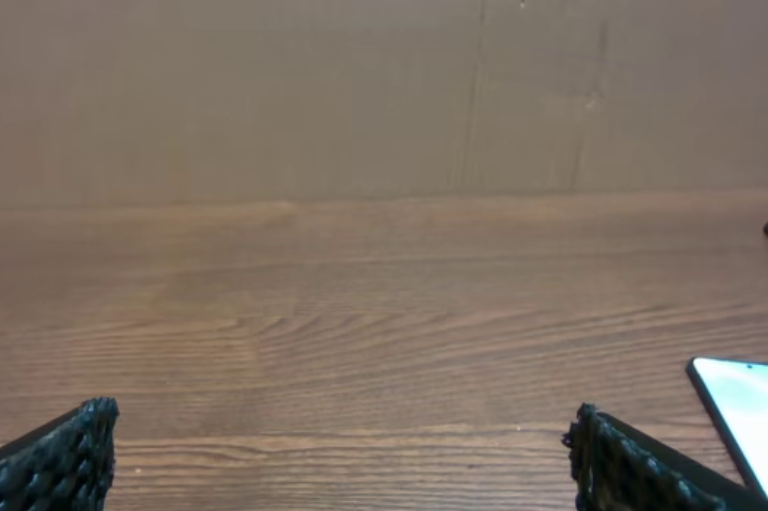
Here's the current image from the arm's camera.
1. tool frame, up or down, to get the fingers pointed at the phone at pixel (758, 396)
down
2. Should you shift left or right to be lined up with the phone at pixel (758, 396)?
right
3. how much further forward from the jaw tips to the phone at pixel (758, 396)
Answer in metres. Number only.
0.164
